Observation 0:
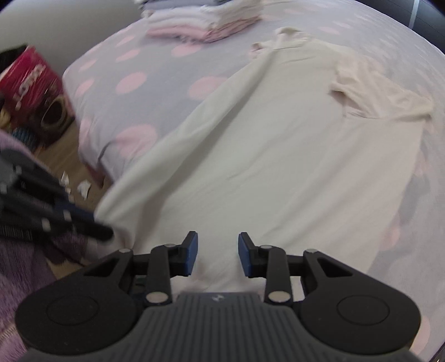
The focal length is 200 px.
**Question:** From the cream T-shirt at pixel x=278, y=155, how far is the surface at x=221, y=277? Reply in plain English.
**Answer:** 15.4 centimetres

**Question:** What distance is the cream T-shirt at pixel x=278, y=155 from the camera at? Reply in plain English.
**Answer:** I'd estimate 24.4 centimetres.

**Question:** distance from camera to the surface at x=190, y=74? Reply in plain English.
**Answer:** Its depth is about 35.8 centimetres.

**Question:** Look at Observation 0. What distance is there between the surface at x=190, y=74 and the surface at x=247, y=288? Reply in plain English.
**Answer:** approx 36.8 centimetres

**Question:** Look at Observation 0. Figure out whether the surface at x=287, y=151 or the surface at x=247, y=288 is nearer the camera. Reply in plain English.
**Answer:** That would be the surface at x=247, y=288.

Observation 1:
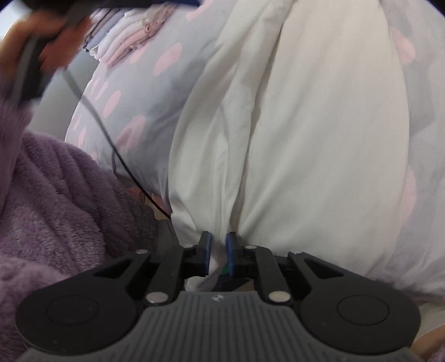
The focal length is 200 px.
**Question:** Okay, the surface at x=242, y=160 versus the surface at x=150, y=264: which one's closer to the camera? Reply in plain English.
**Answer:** I'd say the surface at x=150, y=264.

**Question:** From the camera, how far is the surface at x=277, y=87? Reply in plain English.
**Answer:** Looks like 16.5 centimetres.

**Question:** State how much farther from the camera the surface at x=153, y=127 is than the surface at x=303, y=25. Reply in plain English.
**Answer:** 10.7 centimetres farther.

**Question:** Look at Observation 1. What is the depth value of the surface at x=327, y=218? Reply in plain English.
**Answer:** It's 12.4 centimetres away.

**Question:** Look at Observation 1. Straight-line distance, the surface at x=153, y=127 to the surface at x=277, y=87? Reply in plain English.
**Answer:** I get 17.6 centimetres.

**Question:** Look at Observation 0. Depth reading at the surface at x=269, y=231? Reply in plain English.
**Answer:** Roughly 20.7 centimetres.

